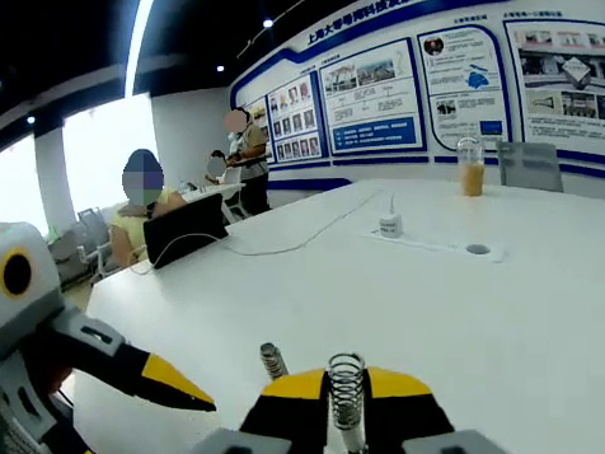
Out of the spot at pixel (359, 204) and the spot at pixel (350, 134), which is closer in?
The spot at pixel (359, 204)

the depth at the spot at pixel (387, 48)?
Roughly 1.98 meters

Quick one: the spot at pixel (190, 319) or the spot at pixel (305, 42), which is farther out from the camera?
The spot at pixel (305, 42)

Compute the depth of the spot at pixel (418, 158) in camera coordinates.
Roughly 2.16 meters

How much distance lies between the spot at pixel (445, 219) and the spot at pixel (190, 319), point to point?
Roughly 0.53 meters

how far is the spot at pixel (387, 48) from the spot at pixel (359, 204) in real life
Roughly 2.06 meters

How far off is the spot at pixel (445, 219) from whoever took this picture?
Roughly 0.53 meters

